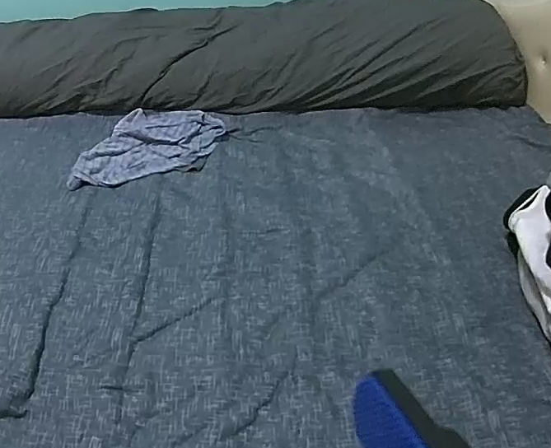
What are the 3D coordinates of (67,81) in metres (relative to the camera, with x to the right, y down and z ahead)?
(-0.434, -0.313, 0.992)

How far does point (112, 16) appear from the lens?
1095 mm

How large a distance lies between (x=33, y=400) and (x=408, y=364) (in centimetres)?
40.5

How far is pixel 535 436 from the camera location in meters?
0.436

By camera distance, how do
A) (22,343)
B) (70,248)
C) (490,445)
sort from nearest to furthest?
(490,445) → (22,343) → (70,248)

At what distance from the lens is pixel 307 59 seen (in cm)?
104.4

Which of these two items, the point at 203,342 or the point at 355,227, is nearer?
the point at 203,342

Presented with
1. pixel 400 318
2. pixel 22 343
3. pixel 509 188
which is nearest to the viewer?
pixel 22 343

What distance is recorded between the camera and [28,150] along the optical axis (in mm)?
897

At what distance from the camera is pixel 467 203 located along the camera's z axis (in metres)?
0.792

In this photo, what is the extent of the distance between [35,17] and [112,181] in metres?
0.726

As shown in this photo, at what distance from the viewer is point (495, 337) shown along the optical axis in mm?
561

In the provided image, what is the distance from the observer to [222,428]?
463 mm

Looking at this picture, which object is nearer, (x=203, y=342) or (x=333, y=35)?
(x=203, y=342)

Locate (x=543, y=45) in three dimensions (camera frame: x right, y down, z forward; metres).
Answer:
(0.625, -0.383, 0.975)

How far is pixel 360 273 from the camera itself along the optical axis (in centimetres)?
66.1

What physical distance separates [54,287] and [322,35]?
77.8 cm

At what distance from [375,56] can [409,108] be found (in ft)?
0.448

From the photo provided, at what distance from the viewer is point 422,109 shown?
1082mm

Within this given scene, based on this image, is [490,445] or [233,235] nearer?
[490,445]

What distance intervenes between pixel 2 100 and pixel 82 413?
0.810m

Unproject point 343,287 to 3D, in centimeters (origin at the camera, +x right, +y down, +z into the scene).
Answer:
(8.8, 7.9, 63.7)

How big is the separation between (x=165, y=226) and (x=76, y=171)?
0.797ft
